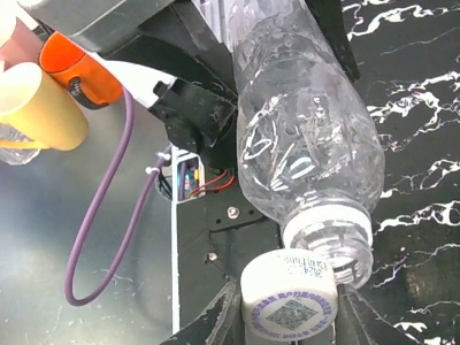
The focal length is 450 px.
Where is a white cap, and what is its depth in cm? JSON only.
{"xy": [289, 296], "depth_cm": 12.6}
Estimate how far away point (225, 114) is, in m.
0.437
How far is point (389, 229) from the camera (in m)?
0.458
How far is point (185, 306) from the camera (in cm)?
48.7
